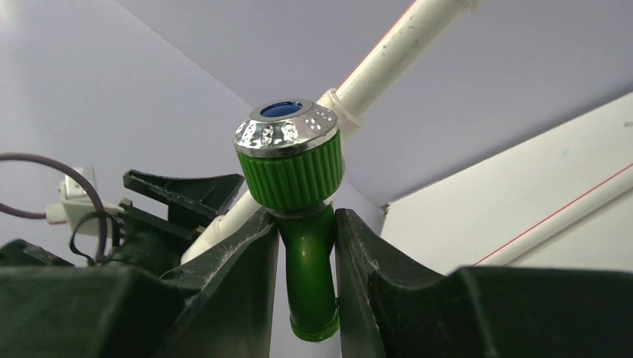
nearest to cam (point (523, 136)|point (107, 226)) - Point (107, 226).
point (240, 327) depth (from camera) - 0.079 m.
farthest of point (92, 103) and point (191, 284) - Point (92, 103).
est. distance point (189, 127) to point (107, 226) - 0.455 m.
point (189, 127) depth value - 0.725 m.
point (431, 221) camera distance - 0.699 m.
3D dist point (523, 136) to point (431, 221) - 0.245 m.
